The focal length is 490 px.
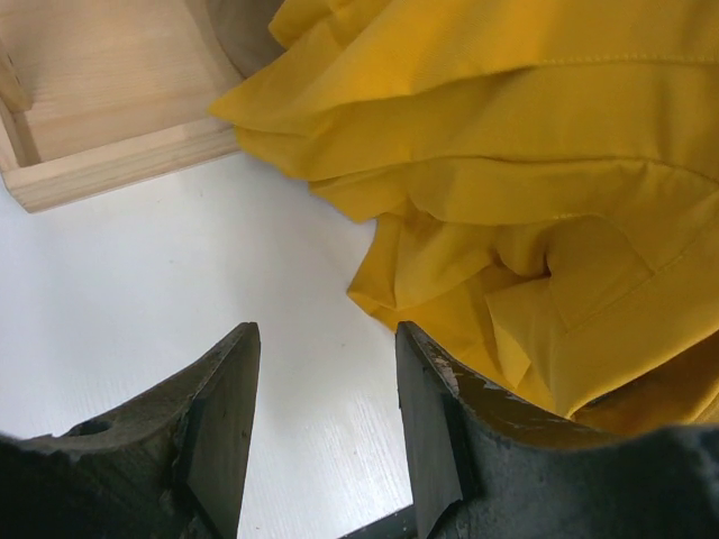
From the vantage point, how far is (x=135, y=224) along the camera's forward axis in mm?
419

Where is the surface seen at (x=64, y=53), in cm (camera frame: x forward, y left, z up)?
(43.6, 27.6, 20.3)

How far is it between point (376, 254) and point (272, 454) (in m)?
0.203

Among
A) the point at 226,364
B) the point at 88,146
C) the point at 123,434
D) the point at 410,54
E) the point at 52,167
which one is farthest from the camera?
the point at 88,146

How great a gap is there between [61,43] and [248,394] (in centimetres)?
47.1

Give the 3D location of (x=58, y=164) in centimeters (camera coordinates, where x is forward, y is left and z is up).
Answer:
(36.4, 23.5, 8.2)

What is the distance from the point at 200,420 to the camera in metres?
0.078

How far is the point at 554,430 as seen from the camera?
70mm

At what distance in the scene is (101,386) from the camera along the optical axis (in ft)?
1.239

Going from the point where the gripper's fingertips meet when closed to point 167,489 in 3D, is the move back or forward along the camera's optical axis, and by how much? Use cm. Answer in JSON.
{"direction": "back", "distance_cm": 8.5}

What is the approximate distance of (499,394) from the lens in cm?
9.0

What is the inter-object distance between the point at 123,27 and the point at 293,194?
235mm

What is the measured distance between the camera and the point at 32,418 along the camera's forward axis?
1.173 ft

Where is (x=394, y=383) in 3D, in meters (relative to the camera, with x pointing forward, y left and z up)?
(0.451, -0.032, -0.105)

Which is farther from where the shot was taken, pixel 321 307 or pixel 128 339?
pixel 321 307

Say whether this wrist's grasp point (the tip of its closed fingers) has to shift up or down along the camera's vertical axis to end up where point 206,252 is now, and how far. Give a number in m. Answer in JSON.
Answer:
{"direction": "up", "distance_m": 0.035}

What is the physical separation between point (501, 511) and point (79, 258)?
0.425m

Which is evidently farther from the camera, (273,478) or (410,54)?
(273,478)

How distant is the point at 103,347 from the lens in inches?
15.17

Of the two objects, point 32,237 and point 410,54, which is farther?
point 32,237

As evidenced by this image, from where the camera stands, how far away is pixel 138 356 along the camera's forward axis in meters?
0.391

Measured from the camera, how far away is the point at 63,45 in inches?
17.25

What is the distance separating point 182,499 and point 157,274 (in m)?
0.377

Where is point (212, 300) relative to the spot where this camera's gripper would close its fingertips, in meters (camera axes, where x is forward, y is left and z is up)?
(0.273, 0.120, -0.008)

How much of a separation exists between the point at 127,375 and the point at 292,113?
0.253 metres

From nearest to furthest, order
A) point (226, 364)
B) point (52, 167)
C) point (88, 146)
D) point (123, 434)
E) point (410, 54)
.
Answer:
point (123, 434), point (226, 364), point (410, 54), point (52, 167), point (88, 146)

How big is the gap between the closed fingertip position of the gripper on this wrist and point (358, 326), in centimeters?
30.8
